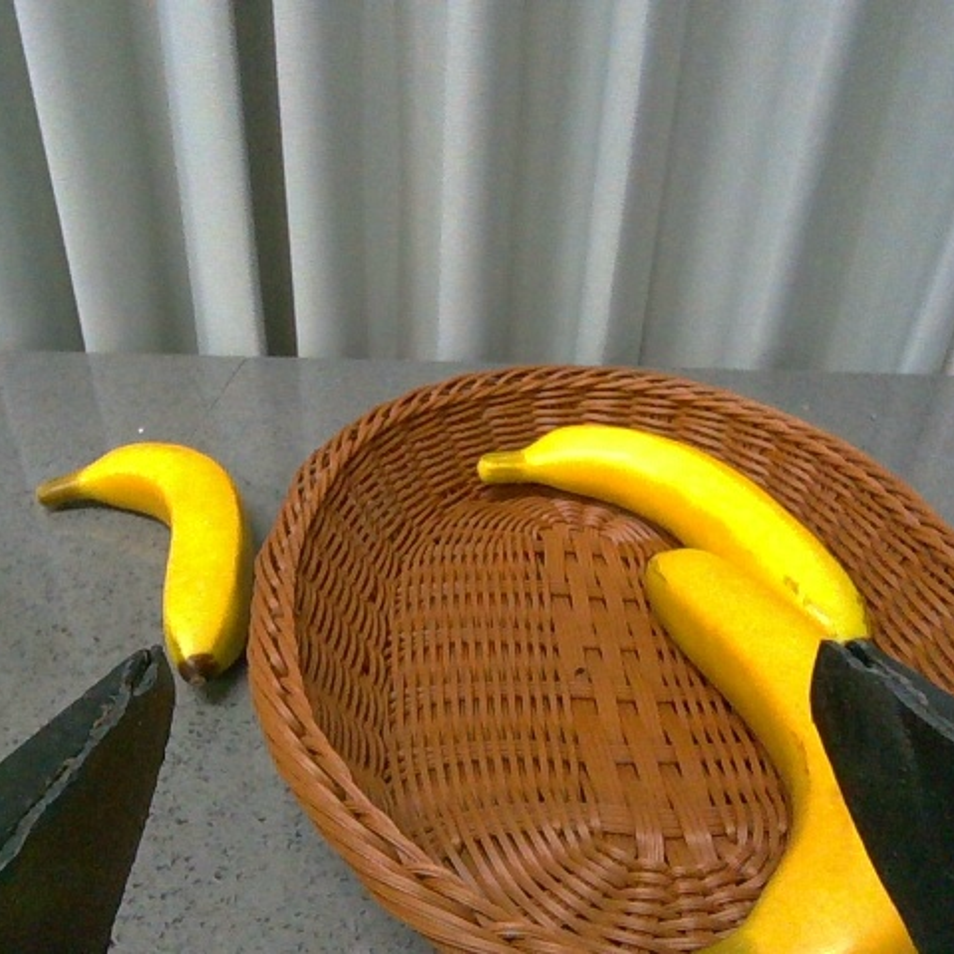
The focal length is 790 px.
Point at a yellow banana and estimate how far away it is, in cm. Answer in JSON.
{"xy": [674, 485], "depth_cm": 36.8}
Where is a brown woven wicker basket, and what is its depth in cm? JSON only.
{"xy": [525, 770], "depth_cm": 27.1}
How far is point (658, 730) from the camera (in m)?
0.287
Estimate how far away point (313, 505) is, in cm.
31.5
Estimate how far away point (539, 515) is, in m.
0.405
